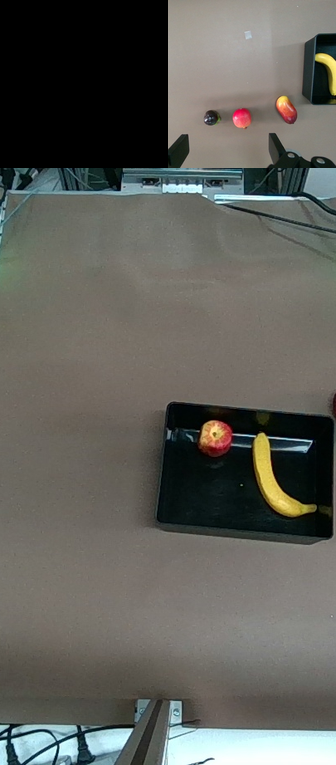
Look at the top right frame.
Before approaching the box at (308,70), the arm must first move 10.6 inches right and 3.5 inches up.
In this image, the dark fruit at (211,117) sits on the gripper's left.
To be in line with the mango at (286,109), the fingertips should slide 7.9 inches right.
The pomegranate at (242,118) sits 20.9 inches from the camera.
Along the tool axis, the box at (308,70) sits beyond the tool tip by 13.4 inches.
The dark fruit at (211,117) appears at a camera distance of 21.7 inches.
